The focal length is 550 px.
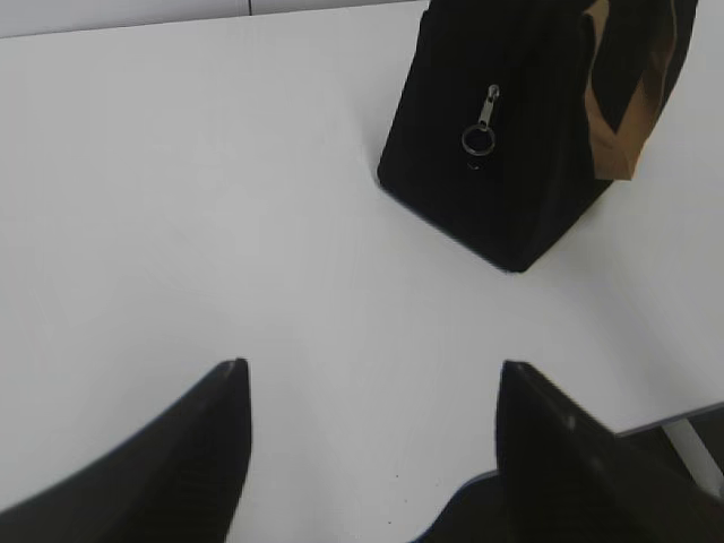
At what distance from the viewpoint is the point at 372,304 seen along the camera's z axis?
16.23 inches

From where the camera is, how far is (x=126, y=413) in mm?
354

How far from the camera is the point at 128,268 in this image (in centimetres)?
42.3

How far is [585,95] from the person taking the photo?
14.30 inches

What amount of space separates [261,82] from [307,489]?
1.335 ft

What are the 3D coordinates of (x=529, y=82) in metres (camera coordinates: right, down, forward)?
(0.111, -0.113, 0.369)

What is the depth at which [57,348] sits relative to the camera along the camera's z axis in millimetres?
379

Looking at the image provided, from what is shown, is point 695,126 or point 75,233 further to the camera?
point 695,126

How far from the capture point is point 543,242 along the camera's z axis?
42.3 cm

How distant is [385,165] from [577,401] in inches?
9.11

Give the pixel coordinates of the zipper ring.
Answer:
(480, 139)

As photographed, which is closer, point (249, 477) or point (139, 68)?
point (249, 477)

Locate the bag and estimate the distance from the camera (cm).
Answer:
(520, 125), 38.5 cm

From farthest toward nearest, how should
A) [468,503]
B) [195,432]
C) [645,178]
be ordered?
[645,178] → [468,503] → [195,432]

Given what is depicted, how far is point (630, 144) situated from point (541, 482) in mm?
402

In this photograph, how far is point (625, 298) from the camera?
1.394 feet

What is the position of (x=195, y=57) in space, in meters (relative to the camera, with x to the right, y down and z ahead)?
(-0.178, -0.209, 0.599)

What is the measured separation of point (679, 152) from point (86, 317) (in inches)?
20.95

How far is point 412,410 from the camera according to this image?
1.191ft
